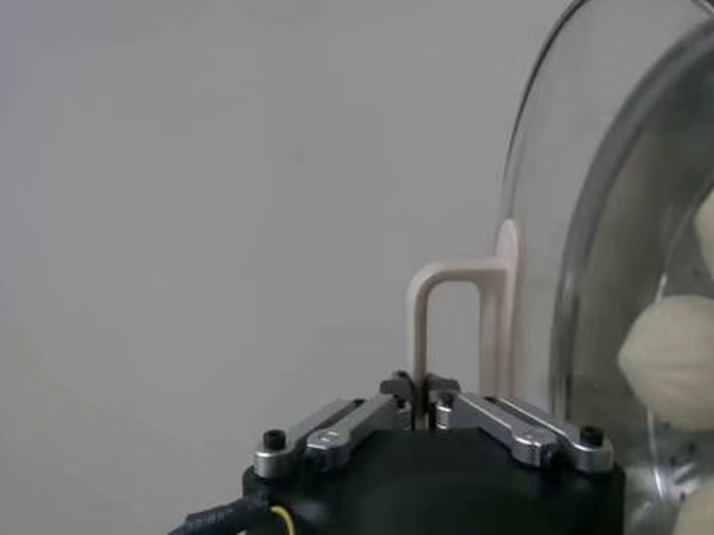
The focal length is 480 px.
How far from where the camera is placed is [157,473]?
0.532 metres

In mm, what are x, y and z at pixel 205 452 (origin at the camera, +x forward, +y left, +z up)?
(527, 163, -201)

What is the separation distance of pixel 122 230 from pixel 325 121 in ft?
0.795

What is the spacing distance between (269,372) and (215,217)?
0.173 metres

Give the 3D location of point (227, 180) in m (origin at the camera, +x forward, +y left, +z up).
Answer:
(0.507, 0.133, 0.089)

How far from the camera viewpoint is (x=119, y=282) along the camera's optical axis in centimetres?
52.5

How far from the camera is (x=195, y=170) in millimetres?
510

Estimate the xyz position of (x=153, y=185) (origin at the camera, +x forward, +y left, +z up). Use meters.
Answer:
(0.515, 0.212, 0.086)

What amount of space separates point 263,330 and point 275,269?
0.217 feet

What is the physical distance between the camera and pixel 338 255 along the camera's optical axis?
0.500 meters

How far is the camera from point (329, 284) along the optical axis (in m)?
0.503

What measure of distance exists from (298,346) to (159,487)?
0.725 feet

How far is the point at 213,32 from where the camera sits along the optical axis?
499mm

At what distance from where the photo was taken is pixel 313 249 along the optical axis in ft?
1.646

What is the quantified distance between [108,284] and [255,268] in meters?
0.160

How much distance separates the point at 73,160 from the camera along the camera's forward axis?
1.712 ft

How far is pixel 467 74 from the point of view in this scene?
474 mm

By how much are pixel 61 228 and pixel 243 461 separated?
314 mm
